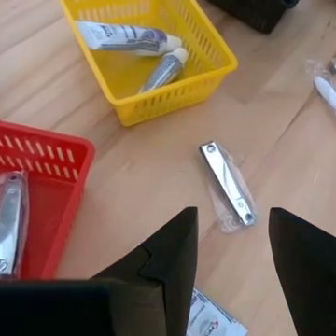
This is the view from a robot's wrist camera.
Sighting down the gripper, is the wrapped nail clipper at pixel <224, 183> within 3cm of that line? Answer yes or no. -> no
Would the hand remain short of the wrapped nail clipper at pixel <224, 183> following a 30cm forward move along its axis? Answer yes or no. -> no
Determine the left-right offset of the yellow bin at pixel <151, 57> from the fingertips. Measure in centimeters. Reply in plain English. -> With respect to the gripper tips, the lateral displacement of the yellow bin at pixel <151, 57> is 6.8cm left.
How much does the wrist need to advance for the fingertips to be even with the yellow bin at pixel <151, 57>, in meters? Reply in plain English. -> Along where the gripper points, the separation between its tips and the yellow bin at pixel <151, 57> is 0.229m.
